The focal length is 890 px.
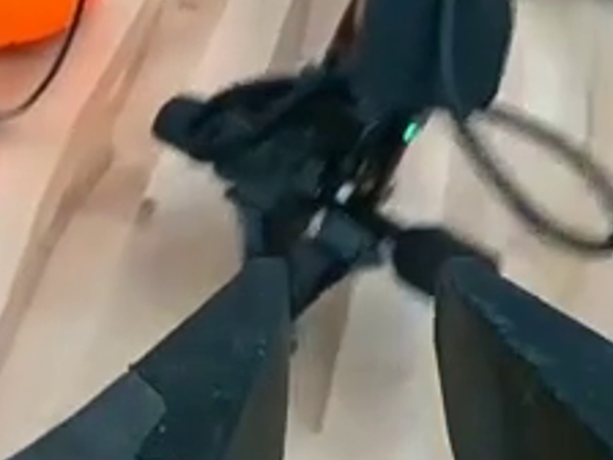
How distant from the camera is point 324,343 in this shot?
1.597 ft

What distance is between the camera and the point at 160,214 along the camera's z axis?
51.8 centimetres

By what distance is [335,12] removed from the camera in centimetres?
64.9

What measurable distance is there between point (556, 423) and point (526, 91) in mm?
587

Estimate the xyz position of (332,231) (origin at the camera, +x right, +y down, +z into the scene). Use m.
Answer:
(0.012, 0.000, 0.435)

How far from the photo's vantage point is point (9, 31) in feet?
1.80

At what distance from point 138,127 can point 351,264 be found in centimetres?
19.1

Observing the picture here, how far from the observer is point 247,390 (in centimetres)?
7.3

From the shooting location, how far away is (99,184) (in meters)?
0.52

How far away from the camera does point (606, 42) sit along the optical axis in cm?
67.7

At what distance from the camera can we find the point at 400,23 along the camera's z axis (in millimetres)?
349

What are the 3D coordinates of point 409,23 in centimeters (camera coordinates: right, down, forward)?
(4.1, -8.3, 34.9)

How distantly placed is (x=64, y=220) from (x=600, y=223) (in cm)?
33.1

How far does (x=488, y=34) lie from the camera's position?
0.36m

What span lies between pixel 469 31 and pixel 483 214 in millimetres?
217

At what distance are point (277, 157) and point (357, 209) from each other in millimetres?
50

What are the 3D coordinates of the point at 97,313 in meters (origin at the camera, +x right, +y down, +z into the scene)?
(-0.112, 0.043, 0.475)

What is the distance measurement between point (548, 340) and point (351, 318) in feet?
1.37
